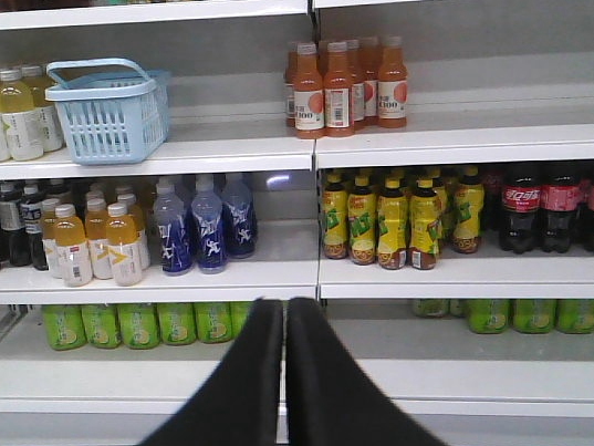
Question: Depth of point (407, 52) from the viewer? Use a full sentence.
Answer: Point (407, 52) sits 4.4 feet from the camera.

Question: Estimate the camera's range to point (493, 377). Use a full sentence.
Answer: From where the picture was taken, point (493, 377) is about 4.1 feet away.

Question: what depth is point (179, 263) at
Use a full sentence.
Answer: In this image, the depth of point (179, 263) is roughly 4.1 feet.

Question: From the camera, how far is point (519, 356)? Use a full sentence.
Answer: The depth of point (519, 356) is 4.3 feet.

Question: What's the distance to point (246, 324) from the camera position? Use a full sentence.
Answer: Looking through the camera, point (246, 324) is about 0.3 feet away.

Question: How far off is point (170, 344) from whoever took this picture? Use a full sentence.
Answer: In this image, the depth of point (170, 344) is roughly 4.7 feet.

Question: Measure point (250, 422) to point (246, 324), straight line. Use a full sentence.
Answer: The distance of point (250, 422) from point (246, 324) is about 0.1 feet.

